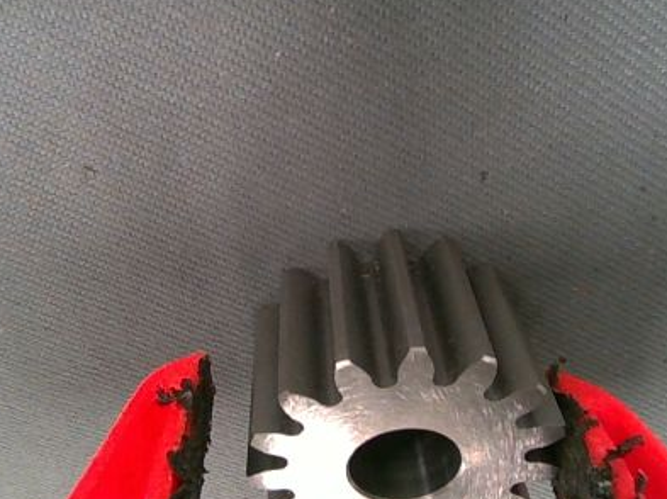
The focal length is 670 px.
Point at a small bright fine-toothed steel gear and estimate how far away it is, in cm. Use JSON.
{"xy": [403, 408], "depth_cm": 7.9}
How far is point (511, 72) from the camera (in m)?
0.087
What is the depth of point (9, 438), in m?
0.125
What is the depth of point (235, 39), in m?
0.084
